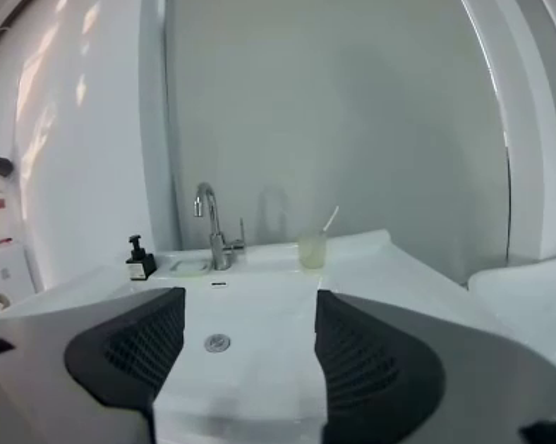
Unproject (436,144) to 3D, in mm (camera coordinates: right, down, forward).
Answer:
(626, -276, 706)

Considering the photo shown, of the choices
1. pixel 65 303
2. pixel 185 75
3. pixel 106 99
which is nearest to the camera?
pixel 65 303

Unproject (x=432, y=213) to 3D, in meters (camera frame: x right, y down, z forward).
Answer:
(0.604, -0.016, 0.756)

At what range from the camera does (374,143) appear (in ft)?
2.350

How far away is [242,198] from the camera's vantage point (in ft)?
2.545

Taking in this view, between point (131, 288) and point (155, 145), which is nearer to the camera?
point (131, 288)

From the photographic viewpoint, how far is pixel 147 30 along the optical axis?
1.830 feet

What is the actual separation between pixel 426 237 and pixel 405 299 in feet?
1.762

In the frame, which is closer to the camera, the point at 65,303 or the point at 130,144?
the point at 65,303

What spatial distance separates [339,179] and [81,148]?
40.95 inches

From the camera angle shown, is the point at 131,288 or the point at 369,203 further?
the point at 369,203

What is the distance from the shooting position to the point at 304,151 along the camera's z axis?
2.407 ft

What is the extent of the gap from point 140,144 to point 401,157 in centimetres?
94.1

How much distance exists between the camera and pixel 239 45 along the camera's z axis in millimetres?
662

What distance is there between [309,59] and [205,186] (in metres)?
0.632

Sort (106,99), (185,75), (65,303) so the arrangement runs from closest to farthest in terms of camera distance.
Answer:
(65,303), (106,99), (185,75)

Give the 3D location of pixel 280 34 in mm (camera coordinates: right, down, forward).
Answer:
(30, -731, 646)

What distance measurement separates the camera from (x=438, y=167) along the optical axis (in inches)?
28.43

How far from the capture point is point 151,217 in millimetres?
663

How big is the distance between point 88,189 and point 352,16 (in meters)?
1.302

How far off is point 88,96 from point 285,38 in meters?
0.860

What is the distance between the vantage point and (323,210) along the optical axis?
2.524 feet

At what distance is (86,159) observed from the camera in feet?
2.051
